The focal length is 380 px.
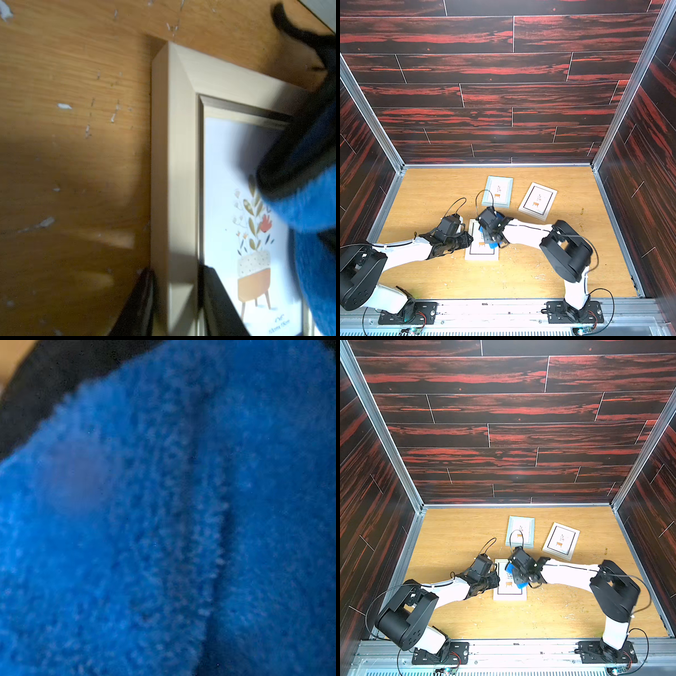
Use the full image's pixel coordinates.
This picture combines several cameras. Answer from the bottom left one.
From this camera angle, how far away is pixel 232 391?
0.09m

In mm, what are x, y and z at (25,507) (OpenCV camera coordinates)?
(-26, 0, 68)

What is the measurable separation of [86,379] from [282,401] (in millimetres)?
43

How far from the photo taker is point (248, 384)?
0.294 feet

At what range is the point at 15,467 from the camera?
69 millimetres

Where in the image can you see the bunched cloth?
(176,607)

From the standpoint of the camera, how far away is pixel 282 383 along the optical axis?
93 mm

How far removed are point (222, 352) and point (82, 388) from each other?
30 millimetres

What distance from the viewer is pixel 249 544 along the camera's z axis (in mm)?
85

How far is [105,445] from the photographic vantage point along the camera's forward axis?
0.07 meters

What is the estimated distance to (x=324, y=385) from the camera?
99mm

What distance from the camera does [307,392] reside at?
96 millimetres

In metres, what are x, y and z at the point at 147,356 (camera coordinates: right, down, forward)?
(-0.005, -0.026, 0.077)
